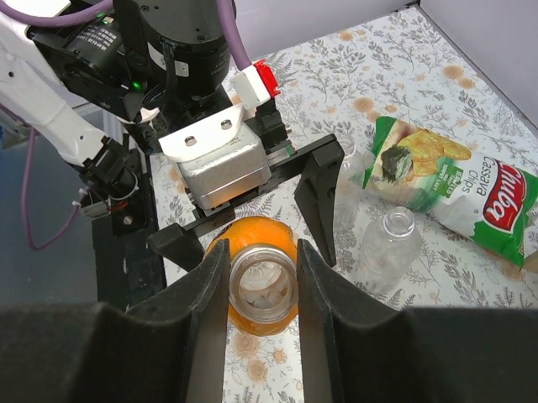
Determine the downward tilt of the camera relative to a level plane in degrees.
60 deg.
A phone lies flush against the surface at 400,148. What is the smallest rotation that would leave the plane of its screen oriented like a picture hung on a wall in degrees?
81 deg.
